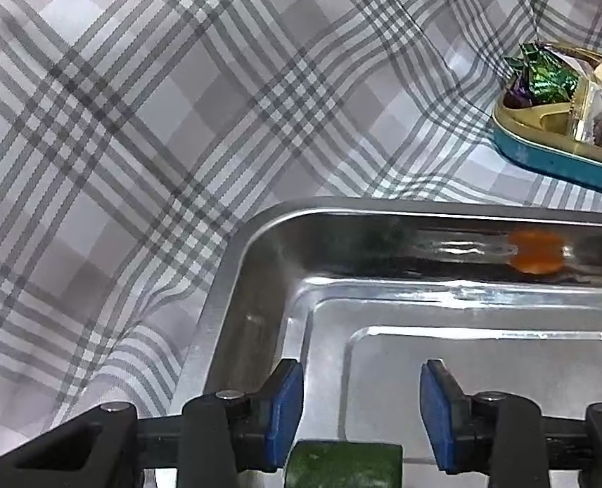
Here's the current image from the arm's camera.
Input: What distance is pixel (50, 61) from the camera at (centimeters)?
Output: 21.5 cm
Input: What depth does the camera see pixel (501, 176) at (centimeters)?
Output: 33.9 cm
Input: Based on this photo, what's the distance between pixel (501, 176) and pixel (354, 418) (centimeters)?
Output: 21.0 cm
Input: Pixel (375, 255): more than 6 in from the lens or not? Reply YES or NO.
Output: YES
